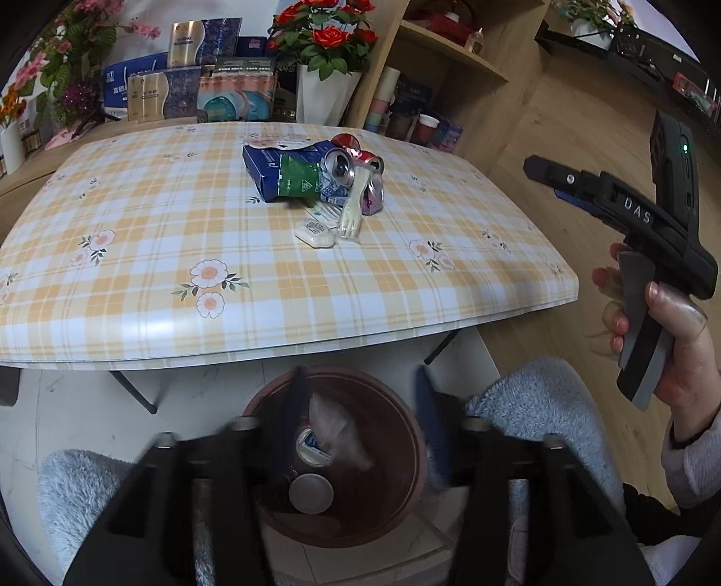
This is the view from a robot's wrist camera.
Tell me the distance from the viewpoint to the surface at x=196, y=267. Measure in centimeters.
24.3 centimeters
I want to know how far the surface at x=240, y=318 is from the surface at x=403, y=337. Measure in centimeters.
17.0 centimeters
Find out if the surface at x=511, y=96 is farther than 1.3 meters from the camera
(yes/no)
No
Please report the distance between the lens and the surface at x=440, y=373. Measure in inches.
32.8 inches
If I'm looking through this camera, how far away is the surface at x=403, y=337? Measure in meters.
0.300 meters
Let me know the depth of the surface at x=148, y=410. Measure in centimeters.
49.5 centimeters
